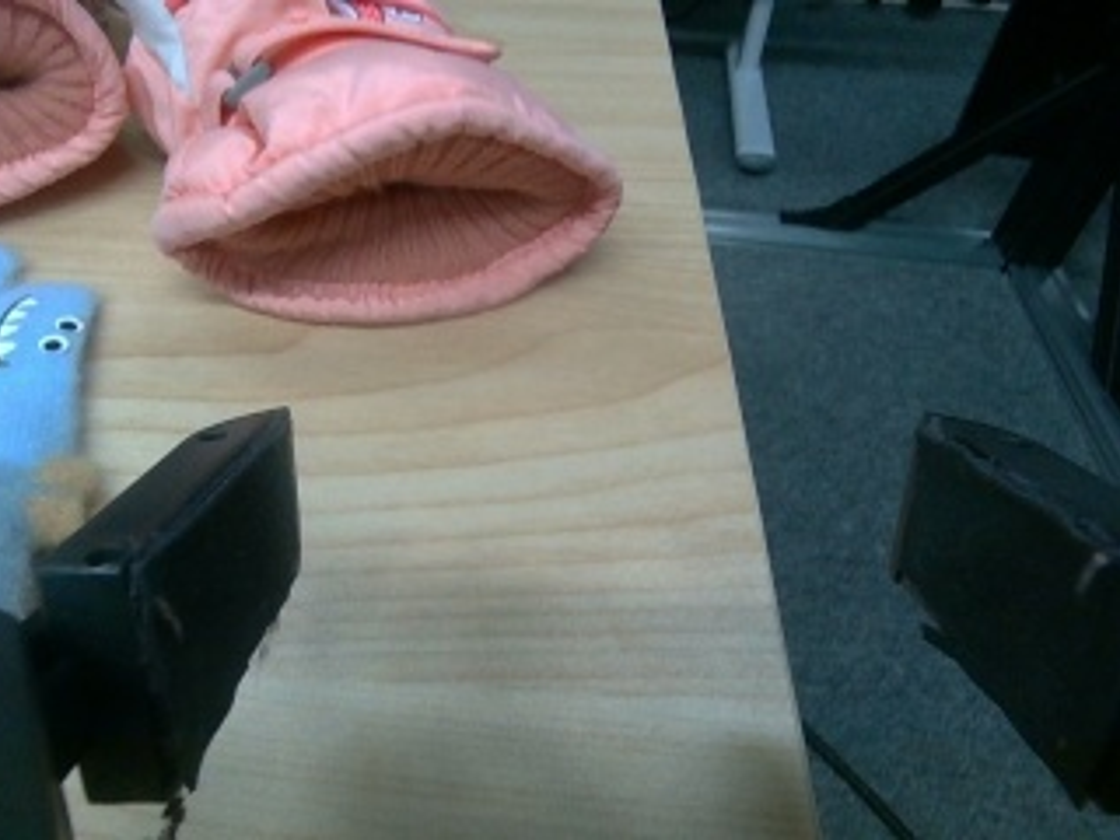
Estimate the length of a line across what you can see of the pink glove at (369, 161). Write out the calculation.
True span ≈ 9.5 cm
Endpoints: (169, 161), (607, 161)
Span in pixels = 607 - 169 = 438 px
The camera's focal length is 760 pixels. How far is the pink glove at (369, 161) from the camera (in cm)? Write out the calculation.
Depth = focal length × true span / span in pixels = 760 × 9.5 / 438 = 16.5 cm
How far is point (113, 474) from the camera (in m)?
0.147
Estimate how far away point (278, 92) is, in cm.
15.8
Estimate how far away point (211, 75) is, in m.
0.180
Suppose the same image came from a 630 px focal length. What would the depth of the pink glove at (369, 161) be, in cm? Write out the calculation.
Depth = focal length × true span / span in pixels = 630 × 9.5 / 438 = 13.7 cm
